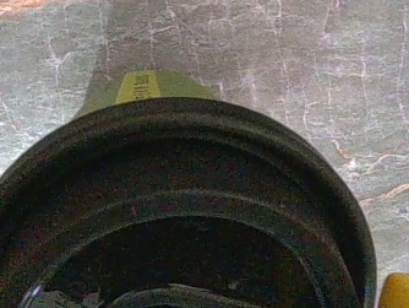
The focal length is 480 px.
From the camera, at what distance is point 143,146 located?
0.087 metres

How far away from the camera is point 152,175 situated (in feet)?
0.265

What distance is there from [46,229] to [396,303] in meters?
0.064

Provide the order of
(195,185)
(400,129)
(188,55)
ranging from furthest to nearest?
(400,129) > (188,55) > (195,185)

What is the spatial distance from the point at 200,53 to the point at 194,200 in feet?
0.411

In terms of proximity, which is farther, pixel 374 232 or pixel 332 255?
pixel 374 232

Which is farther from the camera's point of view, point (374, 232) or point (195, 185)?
point (374, 232)

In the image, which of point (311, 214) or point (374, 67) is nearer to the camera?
point (311, 214)

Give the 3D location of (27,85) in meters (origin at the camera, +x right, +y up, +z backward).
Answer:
(-0.072, 0.028, -0.189)

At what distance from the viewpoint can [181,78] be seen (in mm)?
187

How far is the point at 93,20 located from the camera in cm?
18.3

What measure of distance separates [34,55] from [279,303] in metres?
0.141

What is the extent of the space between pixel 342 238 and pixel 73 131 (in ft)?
0.192

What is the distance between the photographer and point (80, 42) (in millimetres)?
186

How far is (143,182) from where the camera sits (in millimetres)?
80

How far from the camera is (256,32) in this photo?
0.193 meters

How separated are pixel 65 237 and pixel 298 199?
0.135 feet

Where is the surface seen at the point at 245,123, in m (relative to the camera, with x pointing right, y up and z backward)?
(0.008, 0.006, -0.090)

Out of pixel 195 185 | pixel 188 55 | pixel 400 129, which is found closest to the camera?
pixel 195 185

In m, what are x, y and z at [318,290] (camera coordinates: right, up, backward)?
(0.020, -0.024, -0.088)

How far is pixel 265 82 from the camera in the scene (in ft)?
0.660

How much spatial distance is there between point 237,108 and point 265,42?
4.36 inches

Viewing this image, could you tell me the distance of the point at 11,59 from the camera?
18.5 cm
